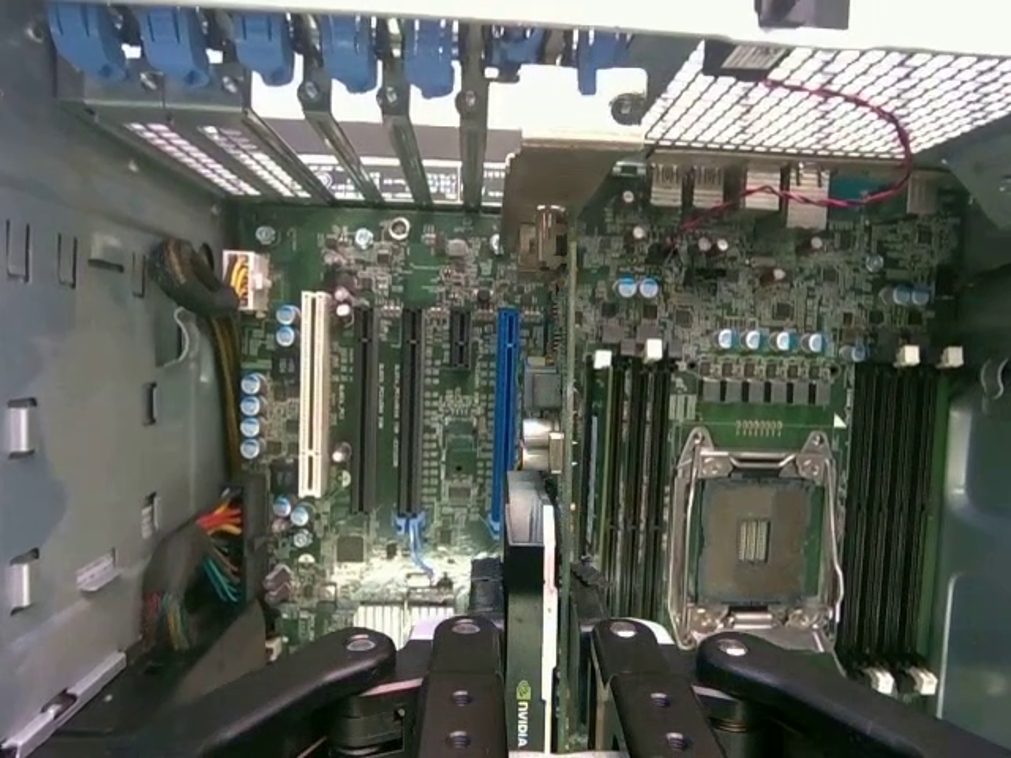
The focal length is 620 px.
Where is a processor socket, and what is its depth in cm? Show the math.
Pixel: (749, 537)
Endpoints: (671, 538), (838, 540)
Size in the image = sqrt((838 - 671)^2 + (540 - 538)^2) = 167 px
Real size: about 7.7 cm
Depth = focal length * real size / size in the image = 620 * 7.7 / 167 = 28.6 cm
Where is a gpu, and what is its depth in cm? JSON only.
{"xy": [526, 630], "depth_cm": 12.5}
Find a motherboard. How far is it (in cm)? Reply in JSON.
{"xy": [443, 267], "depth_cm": 26.6}
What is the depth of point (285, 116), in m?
0.165
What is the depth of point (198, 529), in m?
0.218
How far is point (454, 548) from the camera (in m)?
0.271
